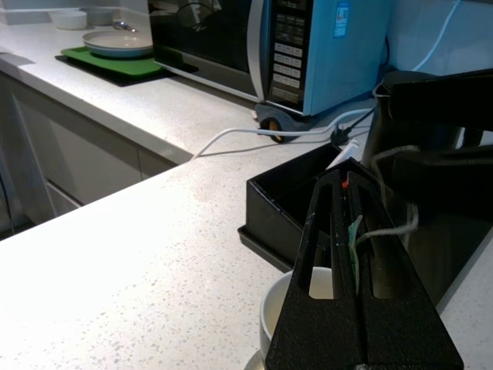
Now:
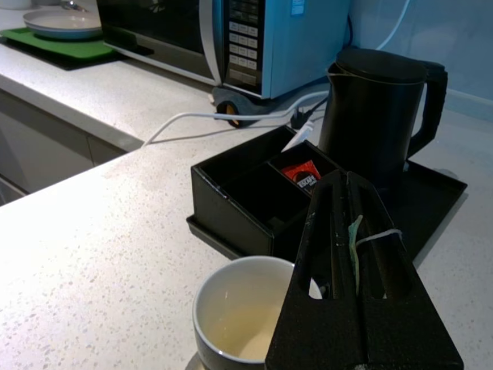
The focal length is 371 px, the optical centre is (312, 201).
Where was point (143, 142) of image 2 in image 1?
[193, 155]
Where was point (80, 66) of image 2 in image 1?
[132, 83]
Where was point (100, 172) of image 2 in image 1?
[153, 182]
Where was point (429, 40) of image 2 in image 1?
[466, 60]
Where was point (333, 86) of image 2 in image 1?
[379, 107]
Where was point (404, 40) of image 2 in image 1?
[440, 59]
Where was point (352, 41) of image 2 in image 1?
[389, 60]
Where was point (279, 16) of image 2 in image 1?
[323, 38]
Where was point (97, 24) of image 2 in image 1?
[148, 44]
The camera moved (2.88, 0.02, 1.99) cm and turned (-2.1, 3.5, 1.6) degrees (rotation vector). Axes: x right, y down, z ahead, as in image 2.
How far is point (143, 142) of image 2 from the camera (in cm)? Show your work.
Same point in image 1: (193, 155)
Lens distortion: small
With the camera's turn undone = (193, 155) rotated by (2.1, -3.5, -1.6) degrees = (165, 144)
Disparity in x = 165 - 143 = 22 px
Pixels from centre = 165 - 312 = -147 px
Depth = (focal length * move right - pixels from centre * move ahead) / disparity = (371 * 2.88 - (-147) * 1.99) / 22 = (1068.48 - (-292.53)) / 22 = 1361.01 / 22 = 61.9 cm
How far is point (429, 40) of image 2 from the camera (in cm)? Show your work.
Same point in image 1: (466, 60)
Lens distortion: small
With the camera's turn undone = (466, 60) rotated by (2.1, -3.5, -1.6) degrees = (438, 44)
Disparity in x = 438 - 429 = 9 px, too small to triangulate
Estimated depth ~ 87.1 cm
